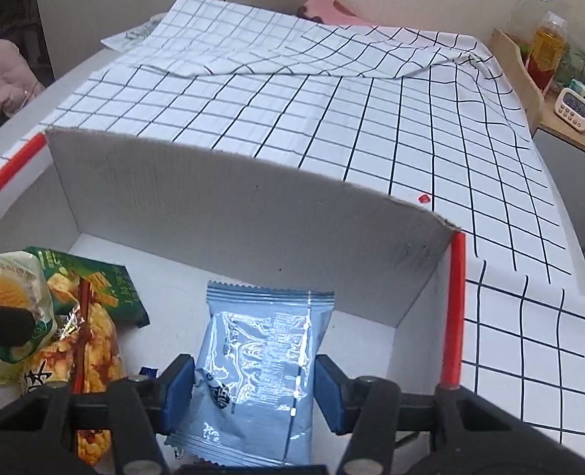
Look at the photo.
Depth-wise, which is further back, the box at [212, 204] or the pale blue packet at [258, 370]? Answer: The box
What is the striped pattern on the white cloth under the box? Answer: It has a dark grid pattern, not stripes.
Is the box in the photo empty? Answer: No, it has packets in it.
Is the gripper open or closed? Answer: The gripper is open, with its jaws apart.
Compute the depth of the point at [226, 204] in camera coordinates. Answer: Approximately 22.6 centimeters
